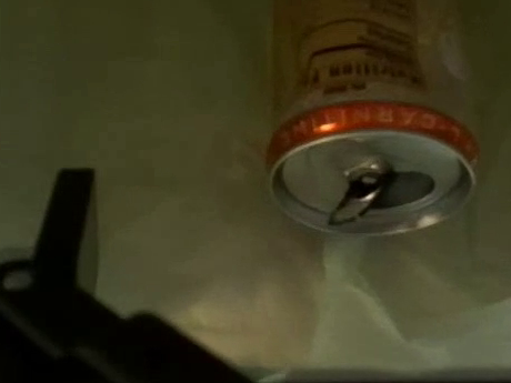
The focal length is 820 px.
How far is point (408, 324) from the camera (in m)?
0.208
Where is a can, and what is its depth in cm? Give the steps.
Location: (370, 155)
Edge pixels: (276, 32), (452, 4)
Span in the image = √((452 - 276)² + (32 - 4)²) = 178 px
Actual span ≈ 4.9 cm
Distance from the camera = focal length × actual span / span in the image = 820 × 4.9 / 178 = 22.6 cm
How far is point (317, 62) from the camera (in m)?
0.211
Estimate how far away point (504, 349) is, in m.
0.206
